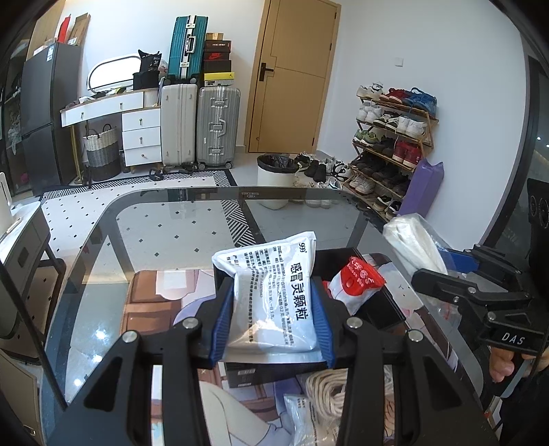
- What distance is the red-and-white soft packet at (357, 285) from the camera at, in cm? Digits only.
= 20.9
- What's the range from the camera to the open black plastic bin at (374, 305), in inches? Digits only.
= 8.2
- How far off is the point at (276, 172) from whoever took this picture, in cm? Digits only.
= 114.9
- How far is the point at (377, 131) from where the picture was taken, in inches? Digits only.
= 59.9
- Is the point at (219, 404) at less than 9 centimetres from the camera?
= no
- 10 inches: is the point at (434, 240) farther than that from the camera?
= no
